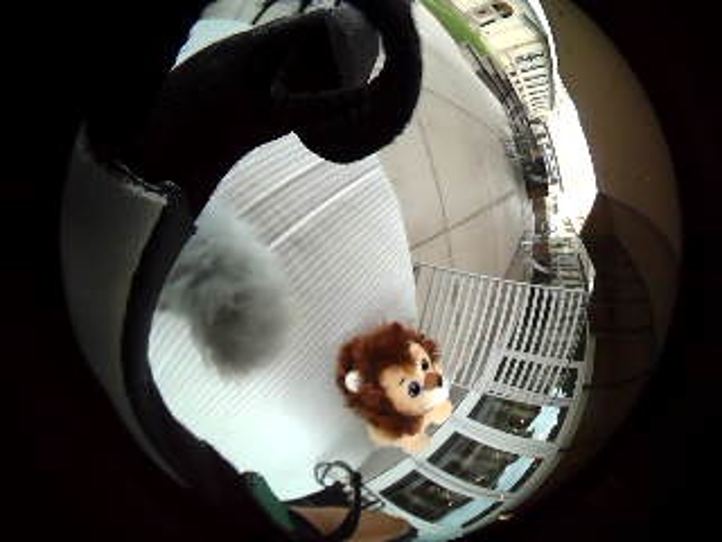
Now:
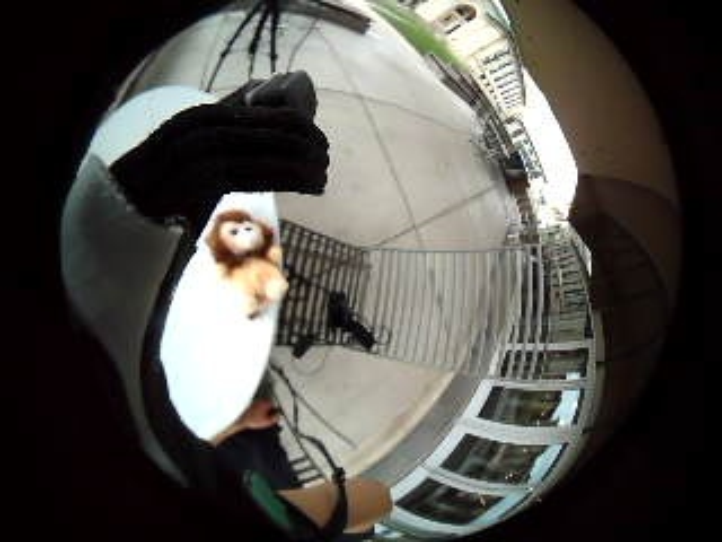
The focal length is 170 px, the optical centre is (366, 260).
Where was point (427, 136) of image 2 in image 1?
[464, 131]
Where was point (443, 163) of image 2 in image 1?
[476, 162]
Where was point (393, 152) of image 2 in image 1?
[433, 145]
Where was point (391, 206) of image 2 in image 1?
[428, 205]
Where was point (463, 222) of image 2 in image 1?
[488, 226]
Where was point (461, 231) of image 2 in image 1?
[485, 235]
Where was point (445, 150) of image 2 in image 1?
[479, 148]
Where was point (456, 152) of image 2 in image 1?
[488, 151]
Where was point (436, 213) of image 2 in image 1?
[466, 215]
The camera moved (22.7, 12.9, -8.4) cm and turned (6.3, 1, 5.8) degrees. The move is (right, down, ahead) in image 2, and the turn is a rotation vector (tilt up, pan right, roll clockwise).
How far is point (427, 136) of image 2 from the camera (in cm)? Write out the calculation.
Match in image 1: (464, 131)
Lens distortion: too large to triangulate
Estimated depth ~ 196.8 cm
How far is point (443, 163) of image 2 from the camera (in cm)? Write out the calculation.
Match in image 1: (476, 162)
Lens distortion: too large to triangulate
Estimated depth ~ 207.1 cm
